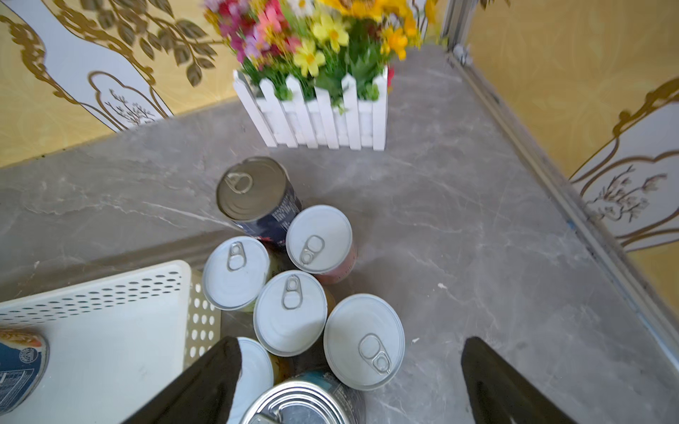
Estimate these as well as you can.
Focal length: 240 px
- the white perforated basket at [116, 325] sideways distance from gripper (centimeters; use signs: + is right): -30
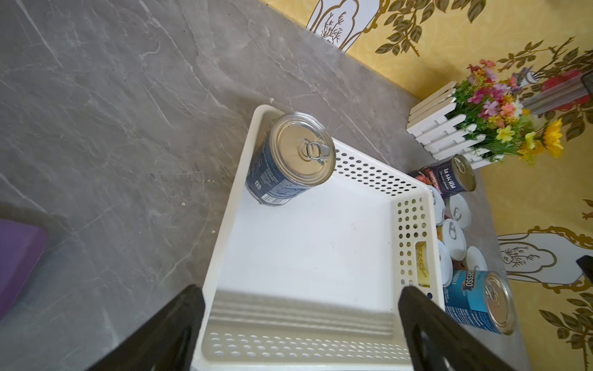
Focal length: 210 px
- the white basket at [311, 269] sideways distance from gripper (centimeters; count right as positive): 2
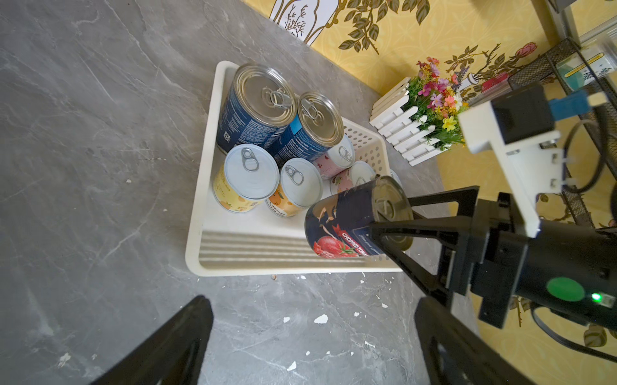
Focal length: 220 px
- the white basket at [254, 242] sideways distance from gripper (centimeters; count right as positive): -8
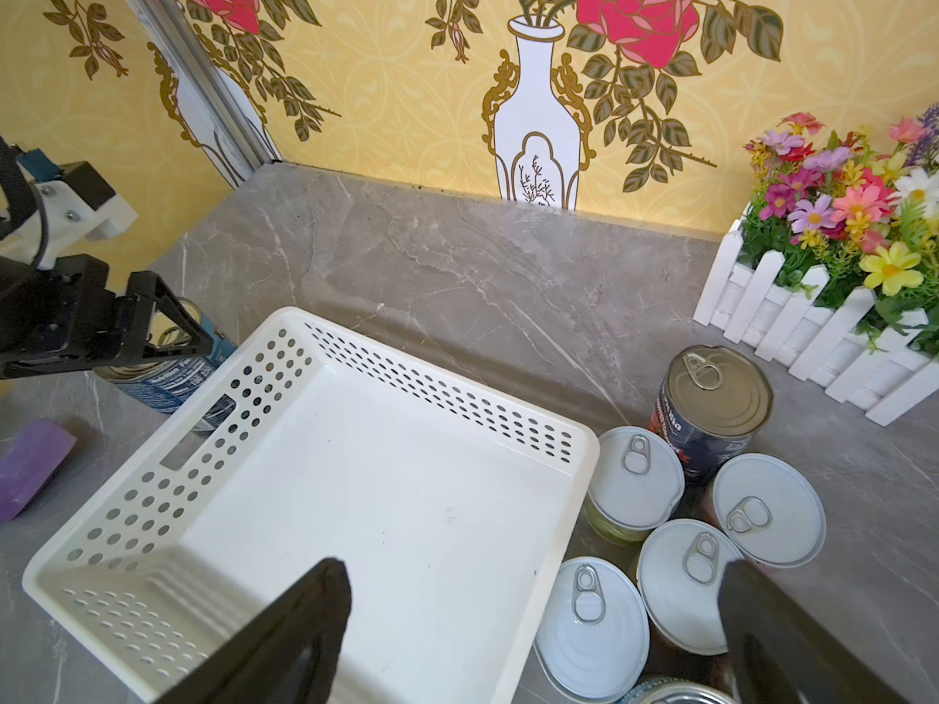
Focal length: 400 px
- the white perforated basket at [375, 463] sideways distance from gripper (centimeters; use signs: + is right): -15
